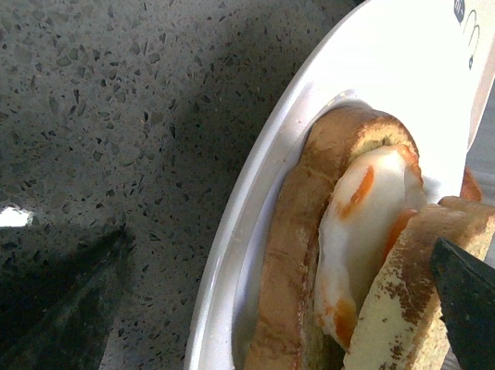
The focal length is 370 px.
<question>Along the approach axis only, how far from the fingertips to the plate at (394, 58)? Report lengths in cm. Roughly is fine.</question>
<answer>6</answer>
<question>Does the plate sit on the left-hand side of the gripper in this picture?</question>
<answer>Nope</answer>
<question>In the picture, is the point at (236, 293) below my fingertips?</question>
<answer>Yep</answer>
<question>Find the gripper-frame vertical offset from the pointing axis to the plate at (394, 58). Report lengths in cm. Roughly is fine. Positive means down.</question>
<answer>-4</answer>
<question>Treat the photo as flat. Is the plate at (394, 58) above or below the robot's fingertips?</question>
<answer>Above</answer>
